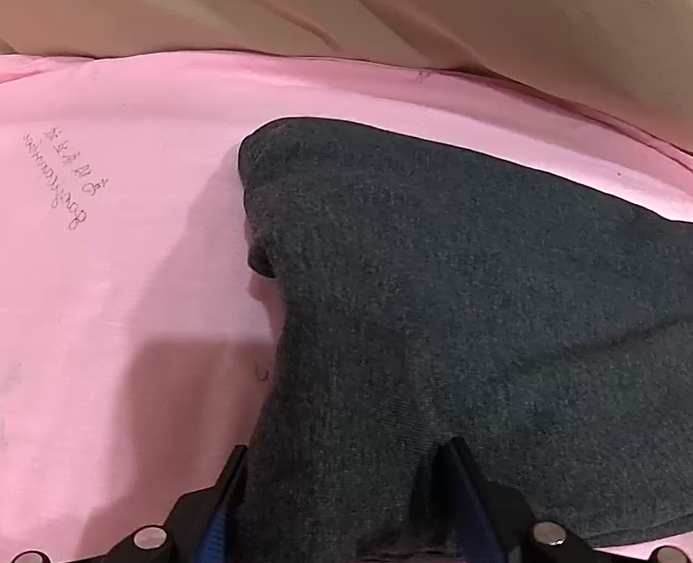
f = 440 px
> Pixel (432,500) and pixel (584,282): which one is nearer to the camera?
pixel (432,500)
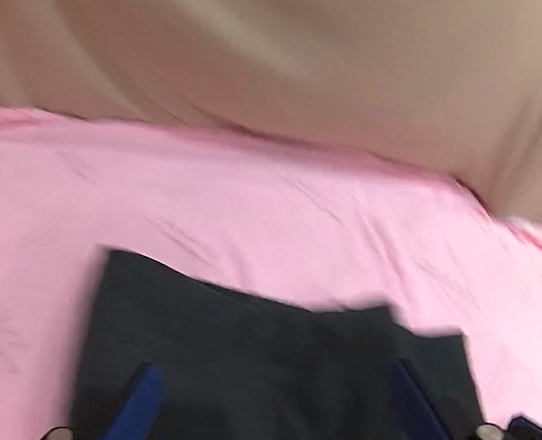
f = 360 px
> Pixel (231,299) and pixel (496,301): which one is nearer to the camera?
pixel (231,299)
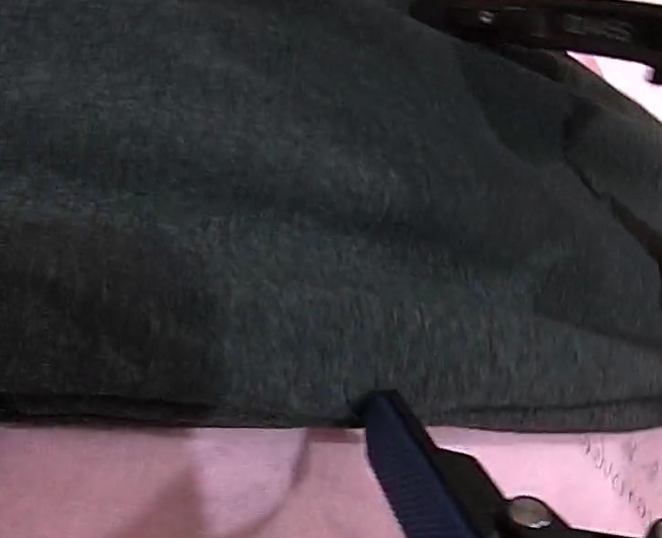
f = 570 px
> Pixel (489,273) and pixel (405,394): which one is nearer to the camera?
pixel (405,394)
